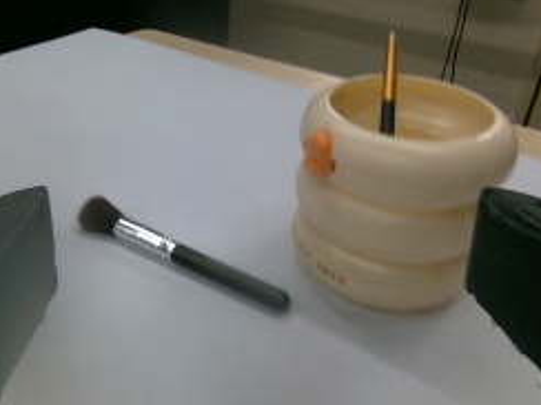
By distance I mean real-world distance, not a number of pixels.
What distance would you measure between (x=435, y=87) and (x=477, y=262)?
0.19m

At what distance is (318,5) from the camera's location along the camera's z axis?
160.5cm

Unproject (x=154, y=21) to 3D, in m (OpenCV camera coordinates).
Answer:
(-0.302, -0.473, 1.202)

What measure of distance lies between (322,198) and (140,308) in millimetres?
113

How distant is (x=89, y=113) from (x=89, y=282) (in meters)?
0.23

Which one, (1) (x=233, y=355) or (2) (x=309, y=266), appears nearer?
(1) (x=233, y=355)

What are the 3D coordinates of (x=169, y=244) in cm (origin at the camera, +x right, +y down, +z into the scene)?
(-6.0, 2.5, 28.0)

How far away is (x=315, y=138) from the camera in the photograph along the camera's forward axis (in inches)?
8.92

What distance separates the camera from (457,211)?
0.23 metres

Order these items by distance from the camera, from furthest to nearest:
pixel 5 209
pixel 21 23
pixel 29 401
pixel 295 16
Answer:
pixel 295 16 → pixel 21 23 → pixel 29 401 → pixel 5 209

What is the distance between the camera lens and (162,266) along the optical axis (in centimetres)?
28.1

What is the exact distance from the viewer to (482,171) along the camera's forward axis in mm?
217

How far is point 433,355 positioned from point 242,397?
95 millimetres

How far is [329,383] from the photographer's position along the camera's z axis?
0.23 meters

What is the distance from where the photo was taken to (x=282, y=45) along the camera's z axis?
1.75 metres

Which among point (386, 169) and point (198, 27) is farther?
point (198, 27)

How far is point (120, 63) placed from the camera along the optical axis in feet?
1.82
